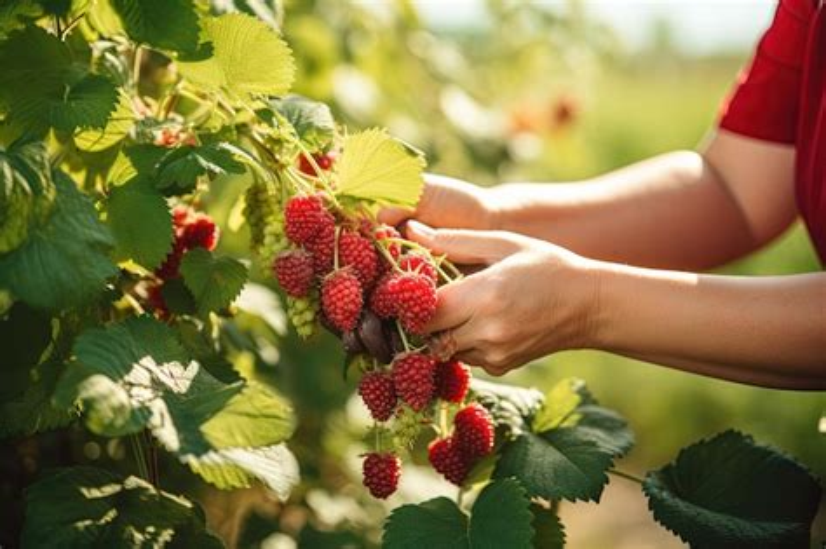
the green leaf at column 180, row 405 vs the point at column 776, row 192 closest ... the green leaf at column 180, row 405
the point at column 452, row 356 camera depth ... 31.4 inches
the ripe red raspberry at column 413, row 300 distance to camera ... 29.4 inches
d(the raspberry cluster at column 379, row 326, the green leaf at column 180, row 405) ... 4.5 inches
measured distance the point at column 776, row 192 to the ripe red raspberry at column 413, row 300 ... 15.6 inches
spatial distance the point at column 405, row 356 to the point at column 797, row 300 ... 8.3 inches
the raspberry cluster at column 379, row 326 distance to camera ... 30.3 inches
